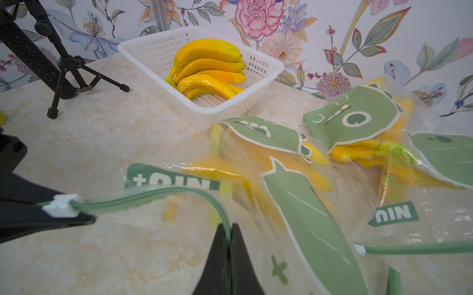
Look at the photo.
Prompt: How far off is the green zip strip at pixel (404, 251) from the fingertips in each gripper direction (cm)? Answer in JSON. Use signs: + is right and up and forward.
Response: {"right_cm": 23.5, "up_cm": -13.7, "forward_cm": 7.8}

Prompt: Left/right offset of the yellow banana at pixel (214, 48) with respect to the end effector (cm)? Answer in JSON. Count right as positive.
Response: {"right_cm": -4.2}

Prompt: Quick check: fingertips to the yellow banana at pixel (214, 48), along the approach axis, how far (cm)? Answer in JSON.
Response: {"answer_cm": 37.4}

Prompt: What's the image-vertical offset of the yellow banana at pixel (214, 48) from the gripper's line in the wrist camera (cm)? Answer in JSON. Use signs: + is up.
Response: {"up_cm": 9.6}

